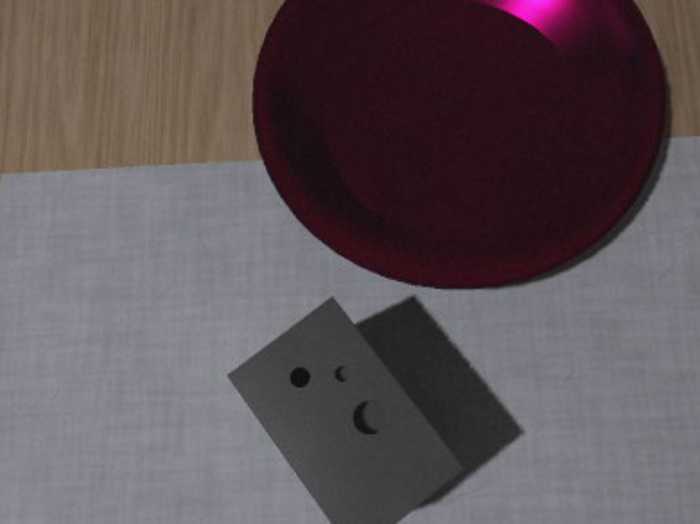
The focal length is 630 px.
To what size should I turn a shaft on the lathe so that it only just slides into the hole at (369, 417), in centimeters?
1.3cm
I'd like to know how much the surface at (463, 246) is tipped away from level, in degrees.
30°
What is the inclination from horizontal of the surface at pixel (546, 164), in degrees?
0°
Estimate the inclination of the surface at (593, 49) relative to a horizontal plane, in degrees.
32°
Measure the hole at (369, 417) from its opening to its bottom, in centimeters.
0.8cm
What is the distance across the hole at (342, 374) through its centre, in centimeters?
0.6cm
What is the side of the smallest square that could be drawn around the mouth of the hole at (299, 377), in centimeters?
0.8cm
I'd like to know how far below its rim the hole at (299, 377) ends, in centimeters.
1.6cm
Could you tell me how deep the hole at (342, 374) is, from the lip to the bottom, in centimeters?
0.5cm
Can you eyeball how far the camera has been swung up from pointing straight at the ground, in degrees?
16°
